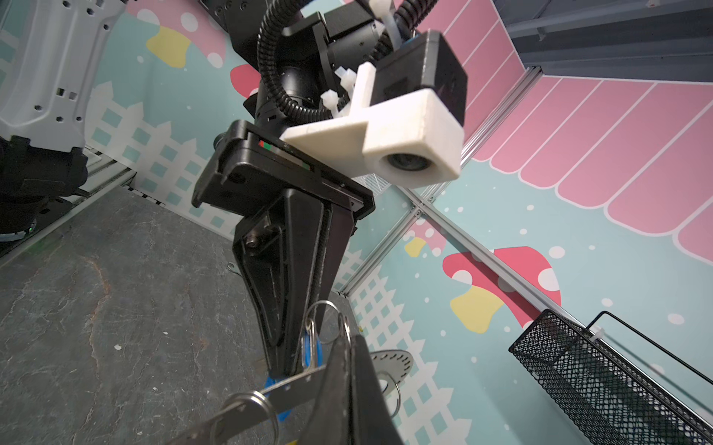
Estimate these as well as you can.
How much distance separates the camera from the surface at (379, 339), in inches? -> 30.1
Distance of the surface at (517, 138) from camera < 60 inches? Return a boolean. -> True
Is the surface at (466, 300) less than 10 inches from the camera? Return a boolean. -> False
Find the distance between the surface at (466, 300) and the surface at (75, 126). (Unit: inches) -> 30.5
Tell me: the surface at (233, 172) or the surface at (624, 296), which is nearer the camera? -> surface at (233, 172)
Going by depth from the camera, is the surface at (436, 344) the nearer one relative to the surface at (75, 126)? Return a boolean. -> False
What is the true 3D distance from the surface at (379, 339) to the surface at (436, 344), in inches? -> 7.5
